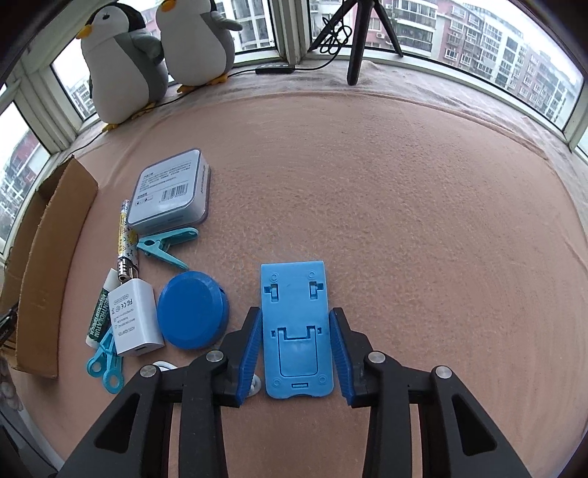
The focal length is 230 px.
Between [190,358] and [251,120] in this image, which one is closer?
[190,358]

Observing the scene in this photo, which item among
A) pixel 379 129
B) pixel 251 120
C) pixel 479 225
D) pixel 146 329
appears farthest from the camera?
pixel 251 120

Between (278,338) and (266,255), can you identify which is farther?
(266,255)

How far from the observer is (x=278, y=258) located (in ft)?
0.481

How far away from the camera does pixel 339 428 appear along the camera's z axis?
99mm

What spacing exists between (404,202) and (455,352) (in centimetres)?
11.4

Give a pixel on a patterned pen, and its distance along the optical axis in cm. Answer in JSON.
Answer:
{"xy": [125, 235], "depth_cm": 14.5}

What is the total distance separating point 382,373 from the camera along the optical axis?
67 mm

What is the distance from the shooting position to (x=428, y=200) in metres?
0.156

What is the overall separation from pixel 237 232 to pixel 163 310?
75 millimetres

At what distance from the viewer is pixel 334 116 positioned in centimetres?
21.1

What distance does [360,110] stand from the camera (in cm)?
21.5

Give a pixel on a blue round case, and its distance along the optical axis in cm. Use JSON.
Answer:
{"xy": [191, 310], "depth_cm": 12.2}

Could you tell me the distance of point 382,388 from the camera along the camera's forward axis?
6.0 cm

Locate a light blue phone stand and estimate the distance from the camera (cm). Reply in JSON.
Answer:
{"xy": [296, 331], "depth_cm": 11.7}

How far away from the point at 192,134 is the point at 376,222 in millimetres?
229

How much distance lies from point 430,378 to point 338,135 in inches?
8.20

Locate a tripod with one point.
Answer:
(361,38)

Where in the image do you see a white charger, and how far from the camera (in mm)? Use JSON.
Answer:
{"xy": [134, 321], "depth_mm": 113}

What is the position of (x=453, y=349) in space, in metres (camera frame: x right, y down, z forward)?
(0.101, 0.060, 0.109)

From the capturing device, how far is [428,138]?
189 mm

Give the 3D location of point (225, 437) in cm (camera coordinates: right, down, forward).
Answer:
(-4.3, 11.1, 10.0)
